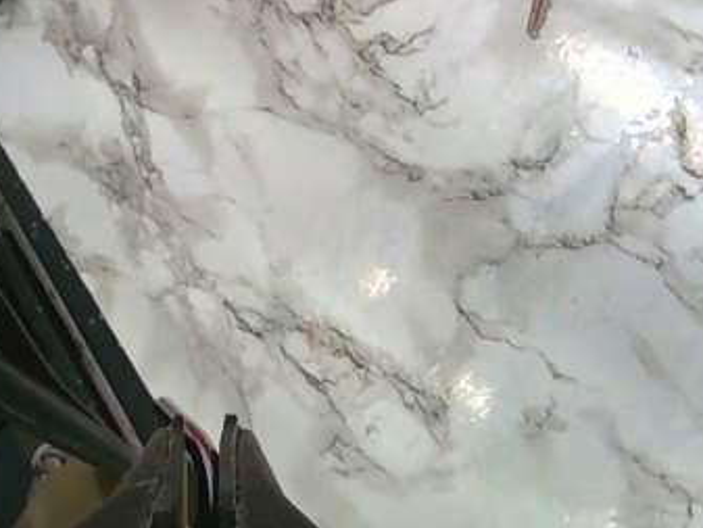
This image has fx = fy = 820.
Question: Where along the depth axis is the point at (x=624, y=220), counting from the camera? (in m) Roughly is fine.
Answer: 0.30 metres

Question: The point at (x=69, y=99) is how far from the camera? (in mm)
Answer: 482 millimetres

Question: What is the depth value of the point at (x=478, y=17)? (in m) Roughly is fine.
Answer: 0.34 metres

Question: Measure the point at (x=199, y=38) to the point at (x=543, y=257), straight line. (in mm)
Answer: 221 millimetres

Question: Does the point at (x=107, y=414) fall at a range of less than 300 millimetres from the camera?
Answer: nope

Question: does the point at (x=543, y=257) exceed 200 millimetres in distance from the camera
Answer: yep

